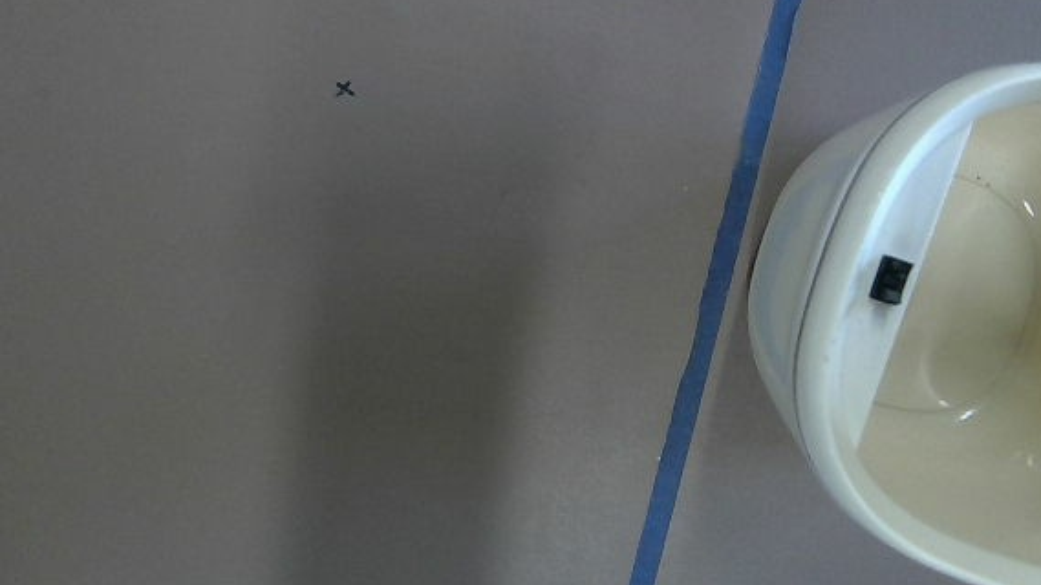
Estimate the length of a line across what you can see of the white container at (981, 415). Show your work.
Real span ≈ 12.6 cm
Edge pixels: (959, 81), (959, 578)
Apparent span = 578 - 81 = 497 px
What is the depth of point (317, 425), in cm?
35.7
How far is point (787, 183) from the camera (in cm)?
34.4
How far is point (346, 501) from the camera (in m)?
0.358
